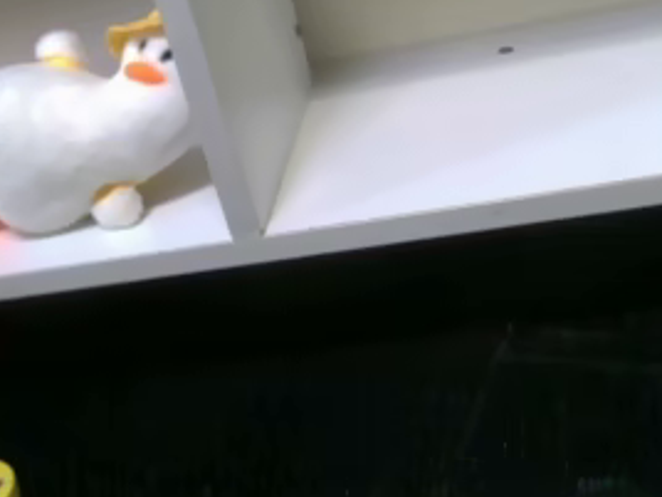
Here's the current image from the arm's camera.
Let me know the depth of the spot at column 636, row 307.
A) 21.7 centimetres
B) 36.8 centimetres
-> B)
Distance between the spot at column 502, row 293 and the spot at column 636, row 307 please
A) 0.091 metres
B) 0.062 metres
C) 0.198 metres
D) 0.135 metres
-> B)
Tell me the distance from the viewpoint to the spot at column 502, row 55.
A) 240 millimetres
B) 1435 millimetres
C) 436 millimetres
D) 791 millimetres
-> C)
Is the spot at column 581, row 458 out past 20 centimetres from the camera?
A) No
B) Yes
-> B)
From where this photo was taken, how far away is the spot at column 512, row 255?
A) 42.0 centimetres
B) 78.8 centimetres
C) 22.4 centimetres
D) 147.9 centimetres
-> A)
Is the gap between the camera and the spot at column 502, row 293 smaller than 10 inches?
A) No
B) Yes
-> A)
